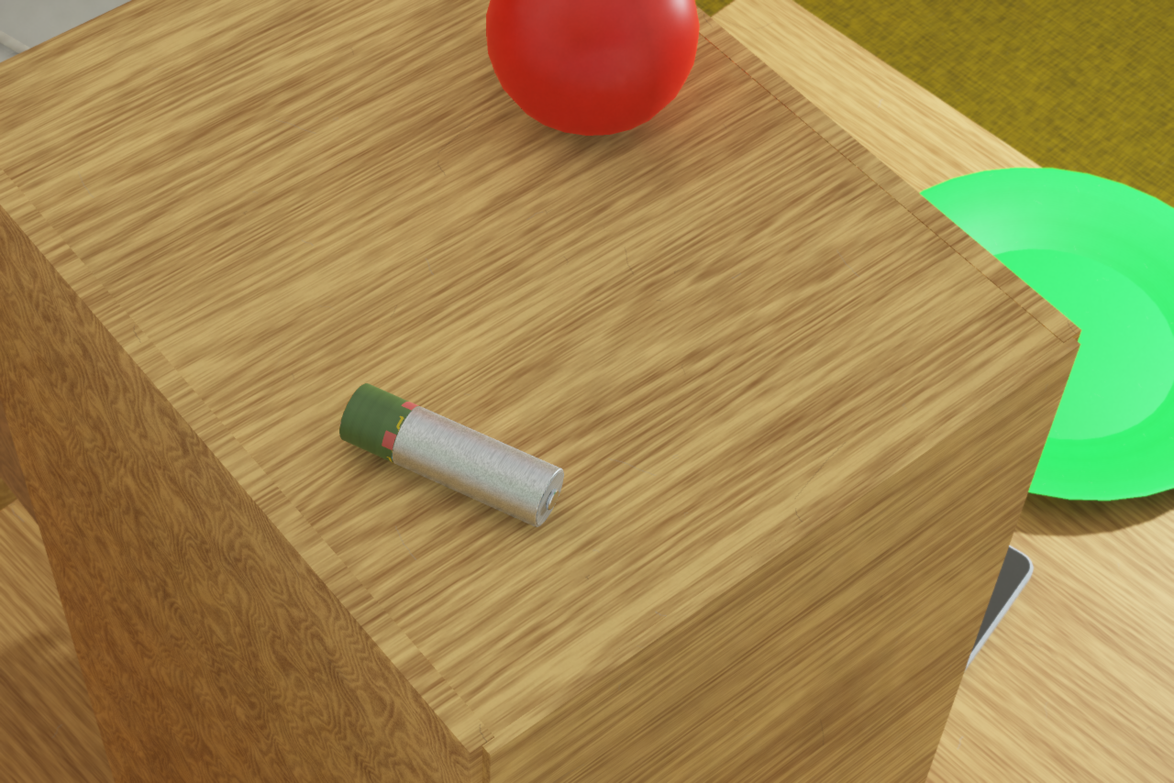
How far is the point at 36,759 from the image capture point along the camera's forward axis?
1106 millimetres

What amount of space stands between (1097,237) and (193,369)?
2.710ft

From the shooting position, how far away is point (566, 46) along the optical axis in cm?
66.7

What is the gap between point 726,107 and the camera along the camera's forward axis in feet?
2.379

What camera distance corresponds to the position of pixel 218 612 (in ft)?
2.382

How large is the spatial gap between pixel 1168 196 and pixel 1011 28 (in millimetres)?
288

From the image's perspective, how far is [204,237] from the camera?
2.234 ft

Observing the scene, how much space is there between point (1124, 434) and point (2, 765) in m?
0.656

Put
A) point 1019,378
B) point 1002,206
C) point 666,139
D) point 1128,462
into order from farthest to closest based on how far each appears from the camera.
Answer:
point 1002,206 → point 1128,462 → point 666,139 → point 1019,378

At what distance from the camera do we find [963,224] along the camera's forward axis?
1.341 meters

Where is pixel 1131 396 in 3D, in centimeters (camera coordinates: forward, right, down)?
(127.3, 32.3, 0.3)

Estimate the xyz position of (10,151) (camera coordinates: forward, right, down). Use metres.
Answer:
(0.700, -0.188, -0.078)

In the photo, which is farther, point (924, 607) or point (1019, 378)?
point (924, 607)

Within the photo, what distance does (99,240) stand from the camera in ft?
2.227

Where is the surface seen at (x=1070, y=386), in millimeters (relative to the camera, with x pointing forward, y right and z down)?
(1275, 288, -3)

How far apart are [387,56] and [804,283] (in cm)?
16.9

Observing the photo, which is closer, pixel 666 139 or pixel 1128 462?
pixel 666 139

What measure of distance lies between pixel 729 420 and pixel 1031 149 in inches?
68.87

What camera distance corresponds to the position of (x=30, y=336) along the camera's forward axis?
74.5cm

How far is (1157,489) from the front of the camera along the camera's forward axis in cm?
121.2

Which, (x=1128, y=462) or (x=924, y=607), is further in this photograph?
(x=1128, y=462)

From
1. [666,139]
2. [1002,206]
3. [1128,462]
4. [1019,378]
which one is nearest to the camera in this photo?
[1019,378]

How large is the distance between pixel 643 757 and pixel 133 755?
16.98 inches
